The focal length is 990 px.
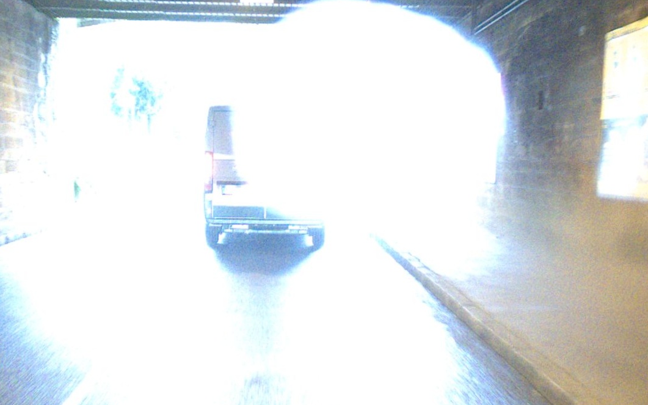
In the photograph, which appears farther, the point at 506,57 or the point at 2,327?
the point at 506,57

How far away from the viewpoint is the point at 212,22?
74.1 ft

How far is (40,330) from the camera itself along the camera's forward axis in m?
8.53

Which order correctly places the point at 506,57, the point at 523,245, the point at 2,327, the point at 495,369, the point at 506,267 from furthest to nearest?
the point at 506,57 > the point at 523,245 > the point at 506,267 > the point at 2,327 > the point at 495,369

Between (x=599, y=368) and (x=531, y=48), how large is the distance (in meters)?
9.25

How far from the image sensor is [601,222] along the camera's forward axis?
11.5 m

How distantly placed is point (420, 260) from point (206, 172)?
4014mm

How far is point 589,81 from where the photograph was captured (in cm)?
1221

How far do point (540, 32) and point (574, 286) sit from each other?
211 inches

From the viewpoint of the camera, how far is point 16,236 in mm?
15670

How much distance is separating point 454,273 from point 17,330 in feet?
16.8

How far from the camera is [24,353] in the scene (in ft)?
24.6

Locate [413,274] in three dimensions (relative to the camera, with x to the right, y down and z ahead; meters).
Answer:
(1.15, 0.88, 12.80)

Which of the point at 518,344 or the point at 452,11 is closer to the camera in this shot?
the point at 518,344

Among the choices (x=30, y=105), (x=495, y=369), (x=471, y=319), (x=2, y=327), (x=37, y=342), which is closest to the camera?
(x=495, y=369)

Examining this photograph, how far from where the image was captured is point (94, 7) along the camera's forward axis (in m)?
21.0

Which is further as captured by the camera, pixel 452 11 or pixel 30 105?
pixel 452 11

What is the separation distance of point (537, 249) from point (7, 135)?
958 cm

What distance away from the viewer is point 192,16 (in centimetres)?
2266

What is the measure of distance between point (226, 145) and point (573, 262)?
555 centimetres

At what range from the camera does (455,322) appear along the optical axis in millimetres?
9193

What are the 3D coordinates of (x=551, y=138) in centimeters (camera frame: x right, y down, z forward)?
(317, -86, 1379)

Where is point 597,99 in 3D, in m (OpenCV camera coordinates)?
(3.28, -1.18, 11.89)
